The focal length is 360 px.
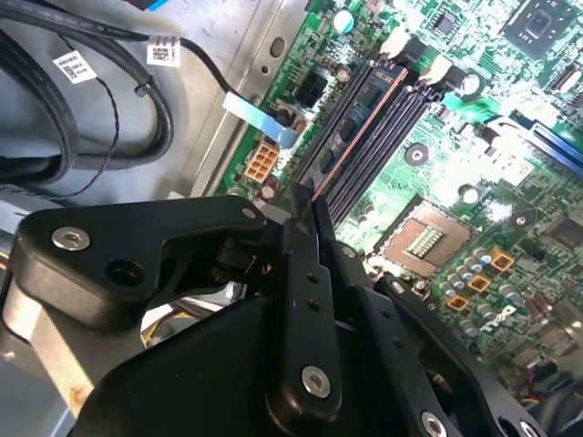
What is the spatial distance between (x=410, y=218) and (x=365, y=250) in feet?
0.10

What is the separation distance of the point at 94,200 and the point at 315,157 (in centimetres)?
13.6

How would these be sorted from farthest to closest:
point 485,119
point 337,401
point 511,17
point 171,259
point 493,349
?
1. point 493,349
2. point 485,119
3. point 511,17
4. point 171,259
5. point 337,401

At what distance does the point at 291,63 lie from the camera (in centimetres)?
16.2

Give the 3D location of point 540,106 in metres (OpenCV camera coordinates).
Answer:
(0.119, -0.053, 0.169)

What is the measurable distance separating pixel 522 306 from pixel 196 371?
240mm

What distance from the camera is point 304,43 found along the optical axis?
0.517 ft

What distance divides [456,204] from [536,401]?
0.428 feet

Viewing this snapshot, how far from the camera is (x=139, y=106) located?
0.614 ft

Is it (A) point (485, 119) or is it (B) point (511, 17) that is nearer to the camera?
(B) point (511, 17)

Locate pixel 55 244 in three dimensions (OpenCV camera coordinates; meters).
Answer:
(-0.043, 0.005, 0.066)

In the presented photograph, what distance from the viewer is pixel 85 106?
0.614ft

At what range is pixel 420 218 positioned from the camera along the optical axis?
20.0 cm

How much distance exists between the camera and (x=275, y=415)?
0.06 metres

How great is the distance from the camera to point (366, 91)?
16.2 centimetres

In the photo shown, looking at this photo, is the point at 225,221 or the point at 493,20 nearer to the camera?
the point at 225,221

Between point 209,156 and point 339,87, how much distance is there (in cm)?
7.8

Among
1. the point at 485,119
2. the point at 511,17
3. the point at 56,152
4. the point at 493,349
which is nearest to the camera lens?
the point at 511,17

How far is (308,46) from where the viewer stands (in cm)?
15.8

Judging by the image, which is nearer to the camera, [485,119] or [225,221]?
[225,221]

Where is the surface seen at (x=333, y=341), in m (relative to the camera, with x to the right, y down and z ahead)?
(0.009, 0.026, 0.074)

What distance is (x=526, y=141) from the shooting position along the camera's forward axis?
0.570 ft

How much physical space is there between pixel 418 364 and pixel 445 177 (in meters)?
0.13
